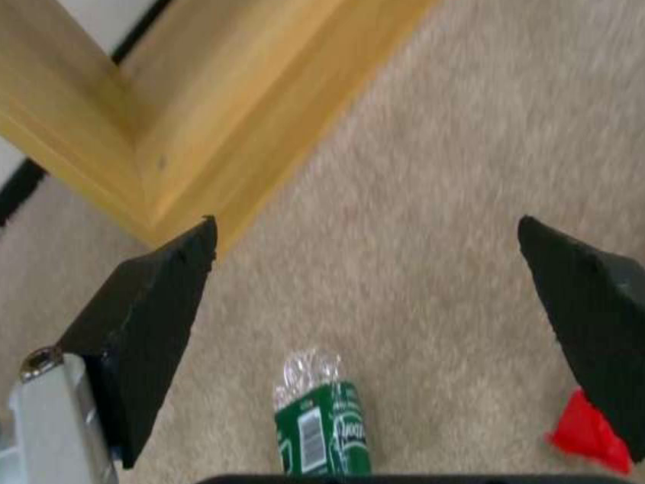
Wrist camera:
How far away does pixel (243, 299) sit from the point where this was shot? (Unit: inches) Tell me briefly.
Close to 15.4 inches.
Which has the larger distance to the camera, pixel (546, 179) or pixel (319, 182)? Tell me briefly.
Looks like pixel (319, 182).
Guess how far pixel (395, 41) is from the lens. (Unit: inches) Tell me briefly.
Depth: 16.2 inches.
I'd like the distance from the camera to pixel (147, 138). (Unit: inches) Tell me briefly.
That's 17.8 inches.
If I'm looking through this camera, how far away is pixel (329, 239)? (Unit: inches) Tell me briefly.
Looks like 14.1 inches.
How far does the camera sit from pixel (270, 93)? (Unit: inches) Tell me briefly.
Roughly 14.9 inches from the viewpoint.
